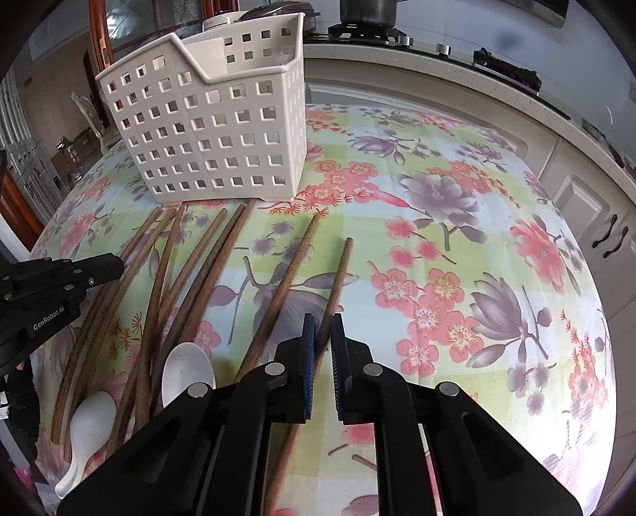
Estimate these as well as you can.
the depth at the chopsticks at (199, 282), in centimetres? Roughly 14.8 centimetres
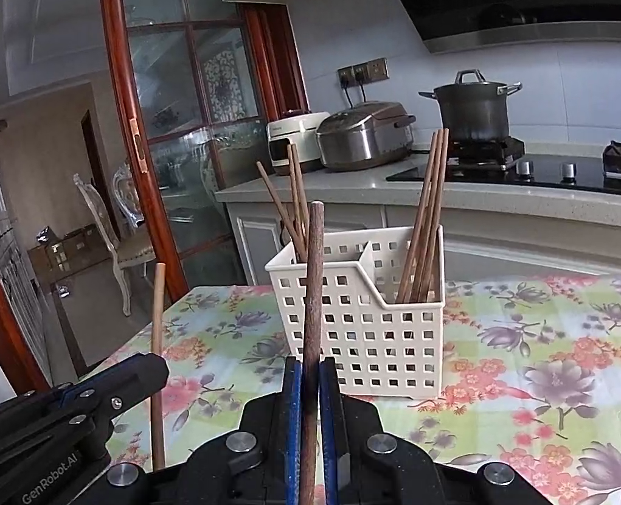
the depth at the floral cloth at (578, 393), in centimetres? Roughly 27.2 centimetres
